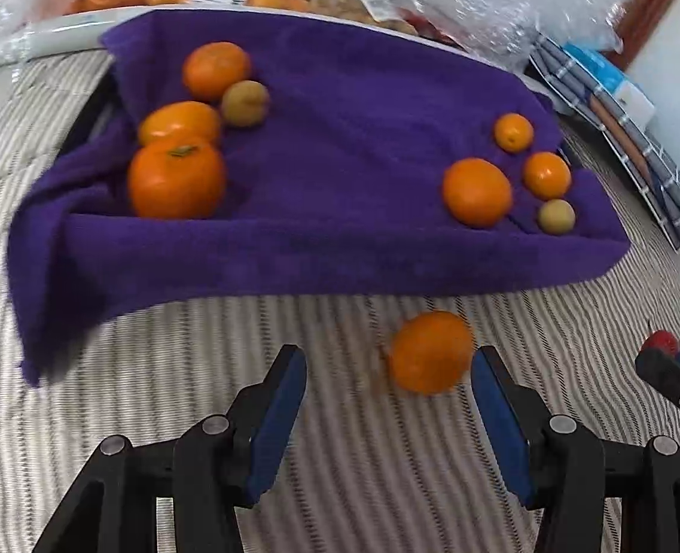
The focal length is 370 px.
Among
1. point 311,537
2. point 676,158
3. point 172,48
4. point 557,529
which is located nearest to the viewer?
point 557,529

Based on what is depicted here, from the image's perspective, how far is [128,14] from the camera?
0.197 metres

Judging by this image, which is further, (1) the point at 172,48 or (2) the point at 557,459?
(1) the point at 172,48

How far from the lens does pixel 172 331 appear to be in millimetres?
135

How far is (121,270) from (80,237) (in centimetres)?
2.0

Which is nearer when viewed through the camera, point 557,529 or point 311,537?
point 557,529

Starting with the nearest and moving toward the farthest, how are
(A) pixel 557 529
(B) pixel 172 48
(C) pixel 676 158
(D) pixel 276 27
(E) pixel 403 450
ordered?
(A) pixel 557 529, (E) pixel 403 450, (B) pixel 172 48, (D) pixel 276 27, (C) pixel 676 158

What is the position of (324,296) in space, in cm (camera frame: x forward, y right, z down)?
(15.9, -0.7, 0.9)

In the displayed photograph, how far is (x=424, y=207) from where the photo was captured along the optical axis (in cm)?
19.3

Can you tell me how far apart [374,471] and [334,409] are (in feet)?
0.094

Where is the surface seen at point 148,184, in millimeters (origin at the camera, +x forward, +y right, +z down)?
(126, -75, -34)

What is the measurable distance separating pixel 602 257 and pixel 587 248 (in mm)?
25

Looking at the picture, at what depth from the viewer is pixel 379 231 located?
0.449 feet

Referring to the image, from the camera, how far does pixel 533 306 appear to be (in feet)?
0.613

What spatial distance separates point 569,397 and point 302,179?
0.182 m

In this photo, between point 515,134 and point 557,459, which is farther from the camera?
point 515,134

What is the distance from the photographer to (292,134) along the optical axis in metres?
0.197

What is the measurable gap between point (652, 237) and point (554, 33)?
24.6 cm

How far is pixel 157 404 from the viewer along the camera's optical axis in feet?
0.390

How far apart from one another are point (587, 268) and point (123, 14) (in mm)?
385

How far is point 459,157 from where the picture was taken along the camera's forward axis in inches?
8.69

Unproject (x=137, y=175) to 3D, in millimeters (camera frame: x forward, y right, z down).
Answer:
(127, -82, -38)

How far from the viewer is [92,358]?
0.391 feet
